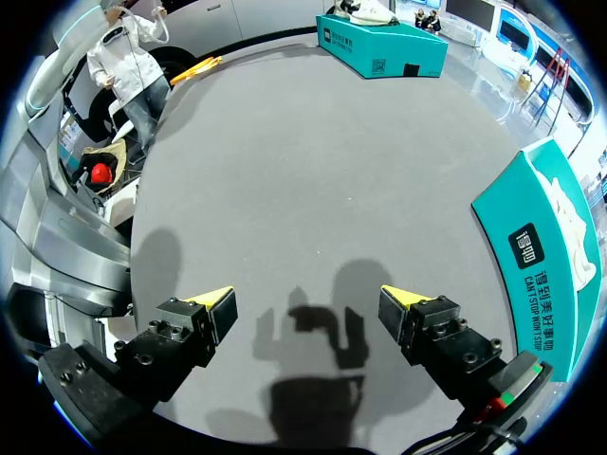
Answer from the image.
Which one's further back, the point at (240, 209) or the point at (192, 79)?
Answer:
the point at (192, 79)
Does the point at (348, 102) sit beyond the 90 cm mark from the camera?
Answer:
no
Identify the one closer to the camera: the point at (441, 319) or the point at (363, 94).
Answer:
the point at (441, 319)
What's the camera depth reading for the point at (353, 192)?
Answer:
roughly 28.2 cm
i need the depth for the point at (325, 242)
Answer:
roughly 25.6 cm
